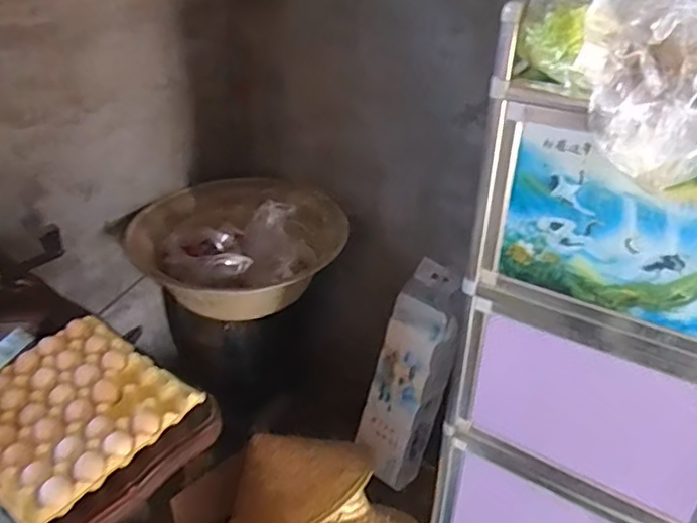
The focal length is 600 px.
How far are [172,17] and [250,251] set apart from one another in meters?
0.68

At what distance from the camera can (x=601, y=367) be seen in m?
0.90

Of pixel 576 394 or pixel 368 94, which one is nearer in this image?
pixel 576 394

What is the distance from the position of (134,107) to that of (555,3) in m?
1.19

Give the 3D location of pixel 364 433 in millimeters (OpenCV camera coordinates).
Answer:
(40, 496, 1790)

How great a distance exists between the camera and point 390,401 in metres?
1.72

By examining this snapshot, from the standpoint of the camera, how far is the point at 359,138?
1787 millimetres

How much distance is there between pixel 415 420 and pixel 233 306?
1.958 ft

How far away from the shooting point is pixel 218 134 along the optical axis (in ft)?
5.78

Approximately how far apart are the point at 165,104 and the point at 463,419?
1.13 m

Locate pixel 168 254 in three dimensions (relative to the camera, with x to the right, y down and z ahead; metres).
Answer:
(-0.513, -0.024, 1.671)

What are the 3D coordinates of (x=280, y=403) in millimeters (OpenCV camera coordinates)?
(-234, 471, 2038)

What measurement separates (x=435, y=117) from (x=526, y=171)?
781mm

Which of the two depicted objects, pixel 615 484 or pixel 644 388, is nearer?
pixel 644 388

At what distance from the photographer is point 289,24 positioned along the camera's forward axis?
161.4cm

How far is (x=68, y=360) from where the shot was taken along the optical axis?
99.7 cm

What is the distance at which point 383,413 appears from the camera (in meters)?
1.74

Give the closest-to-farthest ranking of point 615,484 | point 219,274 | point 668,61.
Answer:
point 668,61
point 615,484
point 219,274

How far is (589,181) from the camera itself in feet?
2.46

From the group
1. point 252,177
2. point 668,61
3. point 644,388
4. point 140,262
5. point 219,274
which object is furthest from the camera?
point 252,177

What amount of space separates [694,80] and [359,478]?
1.03 m

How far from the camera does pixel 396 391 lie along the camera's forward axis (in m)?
1.71
